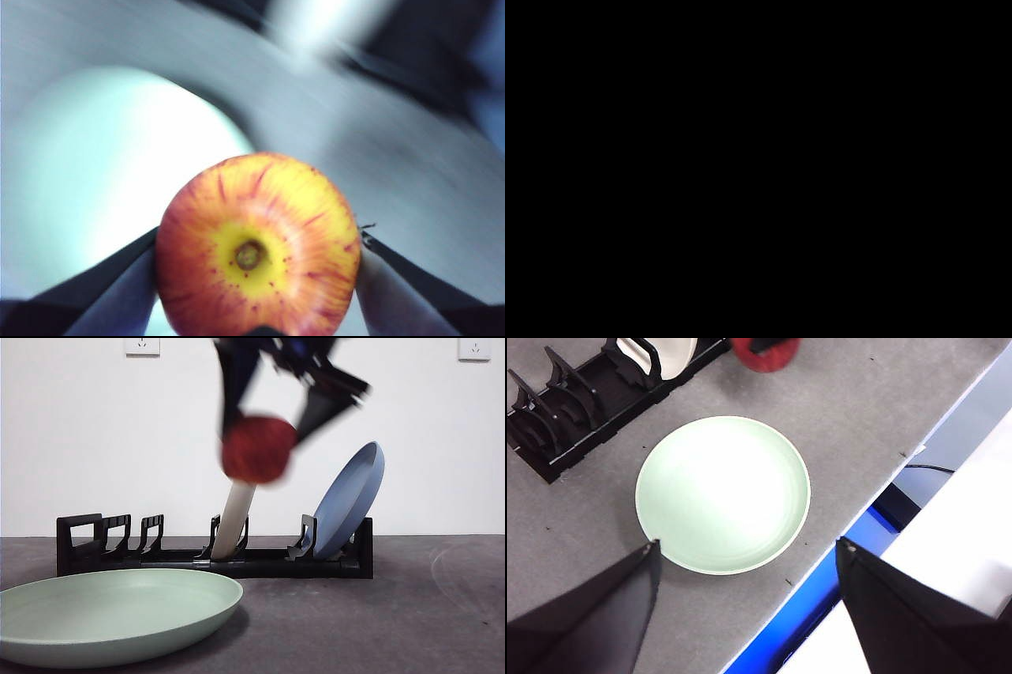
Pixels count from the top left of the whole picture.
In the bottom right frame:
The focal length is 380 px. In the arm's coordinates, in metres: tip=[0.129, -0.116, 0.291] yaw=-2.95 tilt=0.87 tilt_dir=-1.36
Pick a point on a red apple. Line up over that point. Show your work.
Red apple: pixel (770, 360)
Where the gripper would land: (756, 643)
Error right in the picture ~ 0.021 m
Error up in the picture ~ 0.307 m
Picture right, in the arm's axes = (cos(yaw), sin(yaw)) = (cos(-2.95), sin(-2.95)) = (-0.982, -0.190)
Picture up, in the arm's axes = (-sin(yaw), cos(yaw)) = (0.190, -0.982)
Move = error right * picture right + error up * picture up = 0.021 * (-0.982, -0.190) + 0.307 * (0.190, -0.982) = (0.038, -0.305) m
Goal = tip + move = (0.129, -0.116) + (0.038, -0.305) = (0.167, -0.421) m
Length of the move = sqrt(0.038**2 + (-0.305)**2) = 0.307 m
Lined up before the move (within 0.02 m)? 0.307 >= 0.02, so no
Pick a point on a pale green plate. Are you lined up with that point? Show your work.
Pale green plate: pixel (723, 493)
Where the gripper would land: (756, 643)
Error right in the picture ~ -0.037 m
Error up in the picture ~ 0.162 m
Picture right, in the arm's axes = (cos(yaw), sin(yaw)) = (cos(-2.95), sin(-2.95)) = (-0.982, -0.190)
Picture up, in the arm's axes = (-sin(yaw), cos(yaw)) = (0.190, -0.982)
Move = error right * picture right + error up * picture up = -0.037 * (-0.982, -0.190) + 0.162 * (0.190, -0.982) = (0.067, -0.152) m
Goal = tip + move = (0.129, -0.116) + (0.067, -0.152) = (0.196, -0.268) m
Length of the move = sqrt(0.067**2 + (-0.152)**2) = 0.166 m
Lined up (within 0.02 m)? 0.166 >= 0.02, so no
